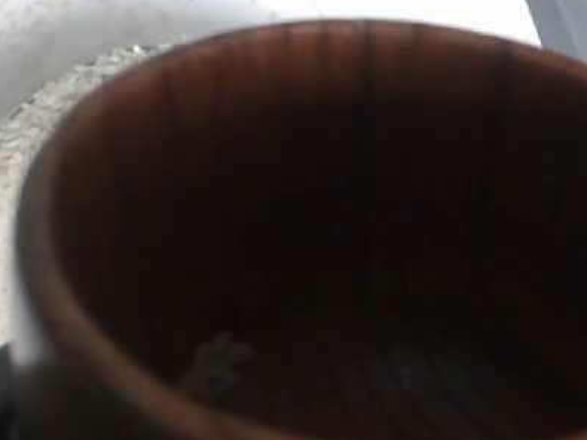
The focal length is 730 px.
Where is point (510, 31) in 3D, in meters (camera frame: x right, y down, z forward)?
(0.126, -0.109, 0.413)

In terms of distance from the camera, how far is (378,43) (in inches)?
4.04

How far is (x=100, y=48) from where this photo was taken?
0.328 m

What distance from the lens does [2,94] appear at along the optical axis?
314 millimetres

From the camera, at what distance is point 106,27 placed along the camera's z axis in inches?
12.98

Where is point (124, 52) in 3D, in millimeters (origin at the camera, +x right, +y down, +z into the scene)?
(-68, -68, 299)

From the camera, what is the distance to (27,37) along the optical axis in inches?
12.51

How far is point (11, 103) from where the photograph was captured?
0.314 m

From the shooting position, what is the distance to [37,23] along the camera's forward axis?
319 mm

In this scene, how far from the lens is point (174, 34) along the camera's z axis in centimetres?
34.0

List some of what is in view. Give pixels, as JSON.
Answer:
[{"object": "wooden cup", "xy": [382, 287]}]

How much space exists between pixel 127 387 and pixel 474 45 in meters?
0.068
